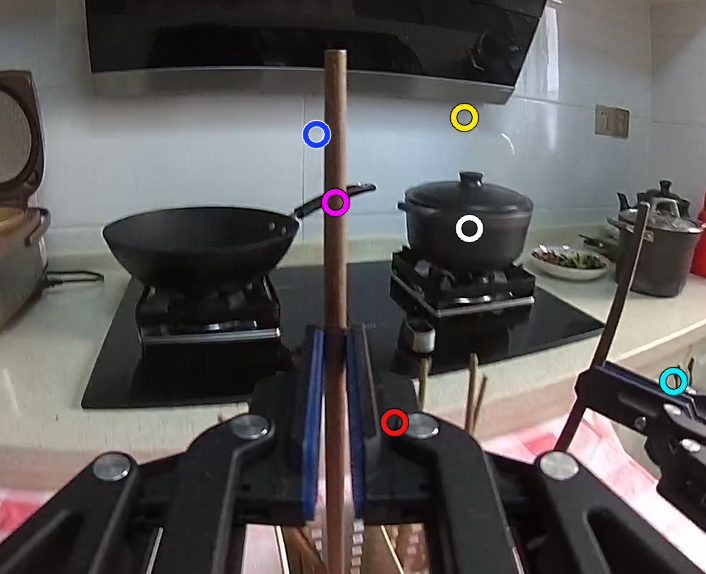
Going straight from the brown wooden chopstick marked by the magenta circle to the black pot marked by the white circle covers 0.61 meters.
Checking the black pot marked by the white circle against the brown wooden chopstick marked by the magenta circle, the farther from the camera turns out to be the black pot.
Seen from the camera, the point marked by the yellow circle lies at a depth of 1.03 meters.
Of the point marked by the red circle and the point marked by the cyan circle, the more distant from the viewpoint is the point marked by the cyan circle.
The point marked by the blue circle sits 0.93 meters from the camera.
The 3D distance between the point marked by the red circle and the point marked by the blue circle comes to 0.92 meters.
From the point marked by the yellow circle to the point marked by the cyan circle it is 0.79 meters.
